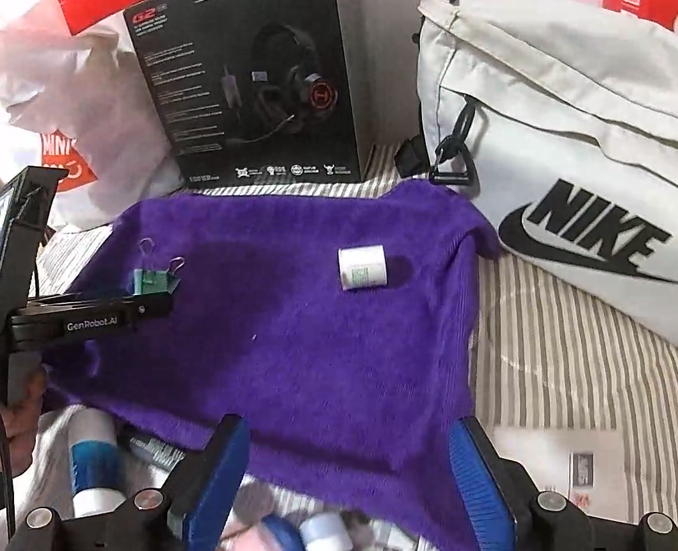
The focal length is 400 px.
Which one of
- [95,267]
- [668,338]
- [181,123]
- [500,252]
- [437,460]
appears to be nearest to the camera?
[437,460]

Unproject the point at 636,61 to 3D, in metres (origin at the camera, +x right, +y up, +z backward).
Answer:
(0.194, 0.151, -0.177)

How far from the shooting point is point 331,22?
275mm

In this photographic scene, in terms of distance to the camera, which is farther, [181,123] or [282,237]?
[181,123]

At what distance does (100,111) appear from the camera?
321 millimetres

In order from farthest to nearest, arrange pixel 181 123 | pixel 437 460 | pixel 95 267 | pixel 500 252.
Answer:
pixel 181 123 → pixel 95 267 → pixel 500 252 → pixel 437 460

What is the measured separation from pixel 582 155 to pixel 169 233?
0.356m

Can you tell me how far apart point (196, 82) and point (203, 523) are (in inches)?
14.83

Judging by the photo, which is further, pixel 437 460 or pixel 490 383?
pixel 490 383

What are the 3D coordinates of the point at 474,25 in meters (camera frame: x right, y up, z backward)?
(0.084, 0.163, -0.205)

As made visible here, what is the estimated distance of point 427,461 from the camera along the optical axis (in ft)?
0.535

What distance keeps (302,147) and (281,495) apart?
30.6 centimetres

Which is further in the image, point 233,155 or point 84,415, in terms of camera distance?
point 233,155

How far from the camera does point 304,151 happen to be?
0.378m

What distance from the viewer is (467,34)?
0.210 metres

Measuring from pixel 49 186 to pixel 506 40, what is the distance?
28.9 cm

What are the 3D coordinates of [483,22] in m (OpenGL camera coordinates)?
(0.089, 0.165, -0.202)

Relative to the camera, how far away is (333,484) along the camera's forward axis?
0.165 meters

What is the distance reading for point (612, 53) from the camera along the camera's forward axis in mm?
183

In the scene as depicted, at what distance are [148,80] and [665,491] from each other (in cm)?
54.5

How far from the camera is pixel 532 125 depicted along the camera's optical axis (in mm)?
219

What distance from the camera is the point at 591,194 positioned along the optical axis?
7.91 inches

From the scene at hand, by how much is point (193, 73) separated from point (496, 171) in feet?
0.944
